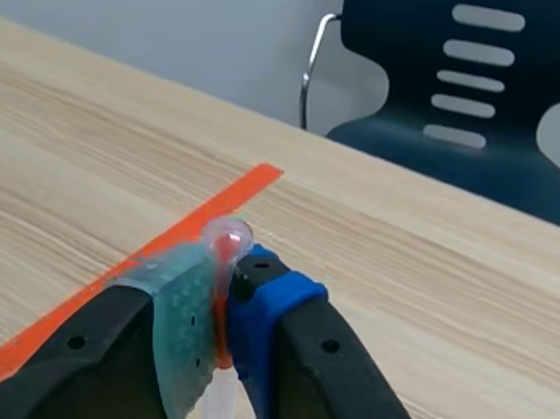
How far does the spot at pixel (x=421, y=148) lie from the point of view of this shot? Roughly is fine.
Estimated at 1.10 m.
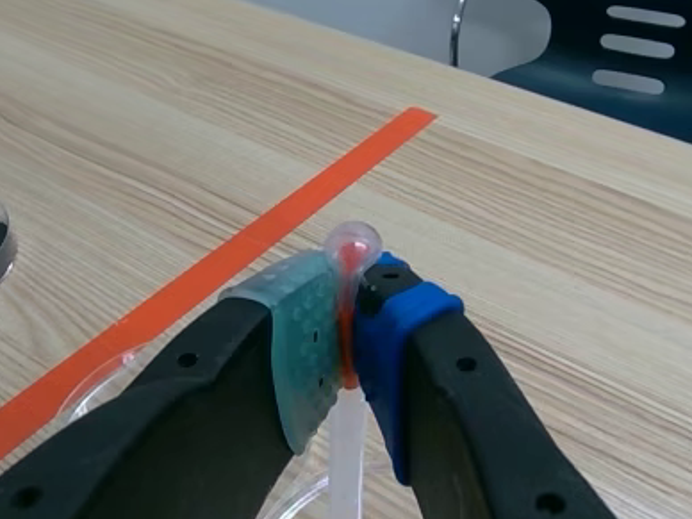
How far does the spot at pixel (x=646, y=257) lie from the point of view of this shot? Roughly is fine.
Estimated at 0.33 m.
